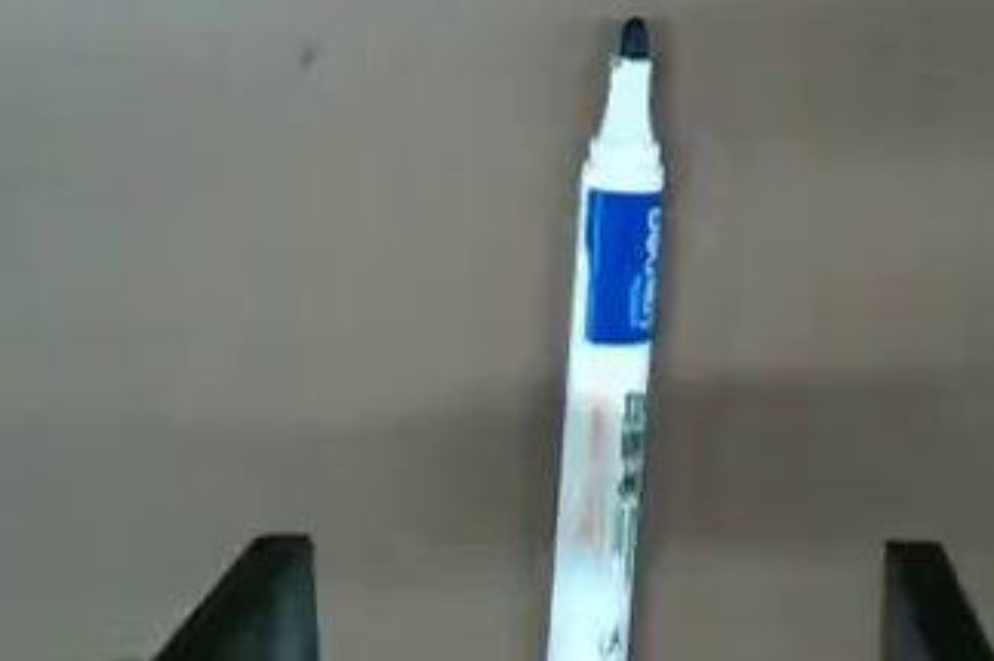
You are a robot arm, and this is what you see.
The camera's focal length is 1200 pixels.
Input: Estimate the distance from the fingertips to the marker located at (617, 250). Give it in millimetres. No need to be exact.
Output: approximately 68 millimeters
